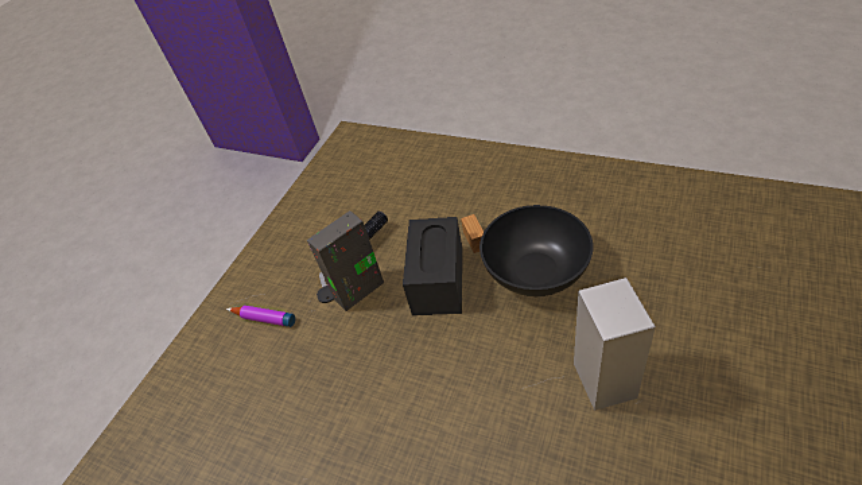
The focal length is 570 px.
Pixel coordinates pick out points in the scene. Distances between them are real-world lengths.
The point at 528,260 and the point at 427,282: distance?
14.5 centimetres

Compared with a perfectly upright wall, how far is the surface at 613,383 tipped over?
0°

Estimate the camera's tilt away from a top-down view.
42°

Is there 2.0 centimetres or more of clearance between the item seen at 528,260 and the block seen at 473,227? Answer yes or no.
No

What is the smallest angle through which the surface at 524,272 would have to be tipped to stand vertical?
90°

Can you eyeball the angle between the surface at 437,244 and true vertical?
90°

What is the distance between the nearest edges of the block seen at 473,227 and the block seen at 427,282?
1.1 centimetres

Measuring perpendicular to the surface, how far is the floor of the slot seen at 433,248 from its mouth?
0.5 centimetres

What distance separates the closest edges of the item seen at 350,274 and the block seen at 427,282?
3.9 centimetres

